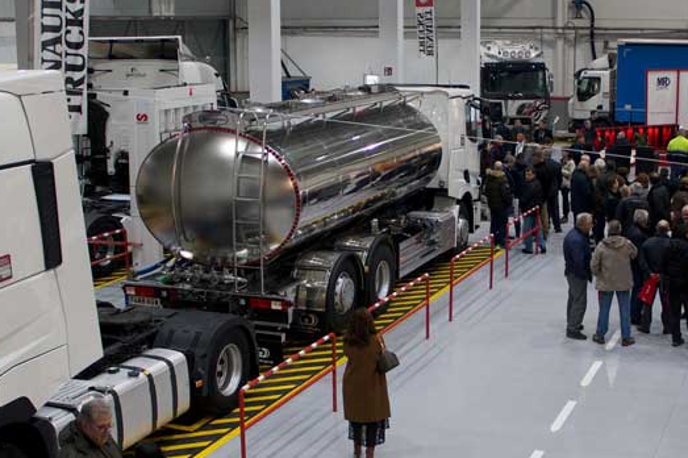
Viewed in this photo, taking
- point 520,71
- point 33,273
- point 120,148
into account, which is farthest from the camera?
point 520,71

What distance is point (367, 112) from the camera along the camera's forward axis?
54.1 feet

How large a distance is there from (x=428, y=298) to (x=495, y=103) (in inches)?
856

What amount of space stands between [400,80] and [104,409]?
20298 mm

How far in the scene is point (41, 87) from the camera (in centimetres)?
875

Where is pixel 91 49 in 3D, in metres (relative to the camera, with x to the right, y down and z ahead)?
(-4.60, -3.28, 21.55)

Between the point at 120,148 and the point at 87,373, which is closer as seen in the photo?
the point at 87,373

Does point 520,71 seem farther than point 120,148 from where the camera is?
Yes

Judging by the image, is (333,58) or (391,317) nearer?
(391,317)

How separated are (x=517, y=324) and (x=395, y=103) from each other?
4.46 m

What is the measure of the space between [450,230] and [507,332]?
3.66 meters

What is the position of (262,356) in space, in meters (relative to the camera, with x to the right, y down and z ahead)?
(-0.96, 1.51, 13.79)

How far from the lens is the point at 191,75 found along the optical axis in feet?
71.8

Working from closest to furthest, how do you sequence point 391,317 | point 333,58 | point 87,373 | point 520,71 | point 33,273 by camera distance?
point 33,273 < point 87,373 < point 391,317 < point 520,71 < point 333,58

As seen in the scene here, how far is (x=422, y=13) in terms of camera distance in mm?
28815

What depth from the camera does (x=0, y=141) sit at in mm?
8267

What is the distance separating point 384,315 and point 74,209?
7.51 m

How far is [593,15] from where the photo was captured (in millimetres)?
41261

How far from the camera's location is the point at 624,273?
13.8 m

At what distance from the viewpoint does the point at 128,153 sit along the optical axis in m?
20.2

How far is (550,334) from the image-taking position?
48.0 ft

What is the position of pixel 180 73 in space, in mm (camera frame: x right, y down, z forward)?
(-2959, -2836, 21387)

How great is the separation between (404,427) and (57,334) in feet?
12.9
